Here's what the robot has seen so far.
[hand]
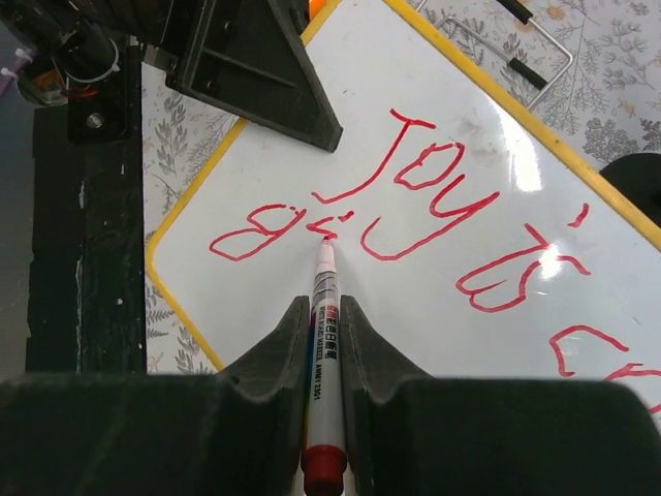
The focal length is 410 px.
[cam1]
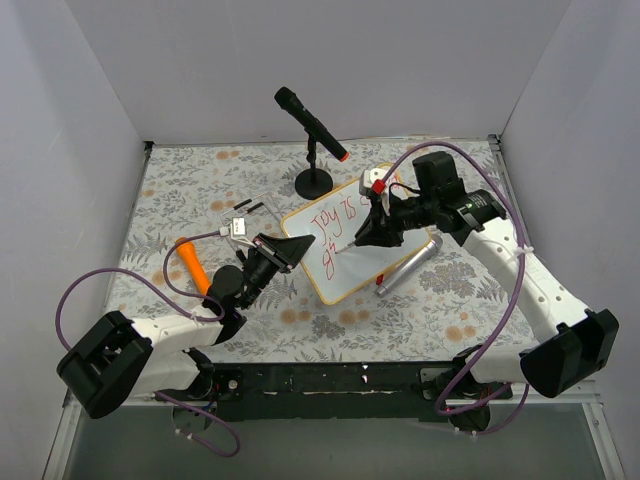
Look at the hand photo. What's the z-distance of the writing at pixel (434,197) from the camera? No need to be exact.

The distance between the camera and the writing at pixel (434,197) comes out to 181 millimetres.

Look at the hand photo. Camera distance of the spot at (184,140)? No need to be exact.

Looking through the camera, the spot at (184,140) is about 458 millimetres away.

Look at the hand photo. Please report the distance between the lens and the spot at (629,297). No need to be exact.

The z-distance from the camera to the spot at (629,297) is 154 millimetres.

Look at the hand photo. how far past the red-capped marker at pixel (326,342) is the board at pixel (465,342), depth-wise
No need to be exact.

The range offset of the board at pixel (465,342) beyond the red-capped marker at pixel (326,342) is 64 millimetres.

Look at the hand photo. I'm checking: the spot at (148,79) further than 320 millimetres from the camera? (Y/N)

Y

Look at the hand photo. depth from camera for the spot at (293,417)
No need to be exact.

Looking through the camera, the spot at (293,417) is about 72 millimetres away.

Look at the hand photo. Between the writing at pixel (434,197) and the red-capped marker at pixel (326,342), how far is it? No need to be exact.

The writing at pixel (434,197) lies at a distance from the red-capped marker at pixel (326,342) of about 96 millimetres.

